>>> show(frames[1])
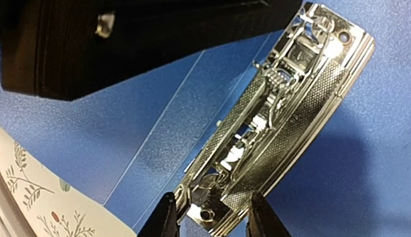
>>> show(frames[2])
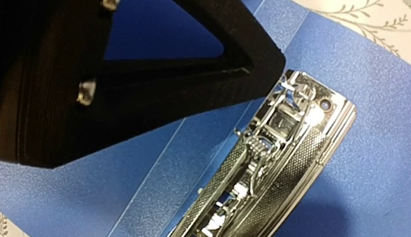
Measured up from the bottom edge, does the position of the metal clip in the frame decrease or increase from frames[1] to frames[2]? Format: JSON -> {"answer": "decrease"}
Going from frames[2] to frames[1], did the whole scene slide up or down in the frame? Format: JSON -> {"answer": "up"}
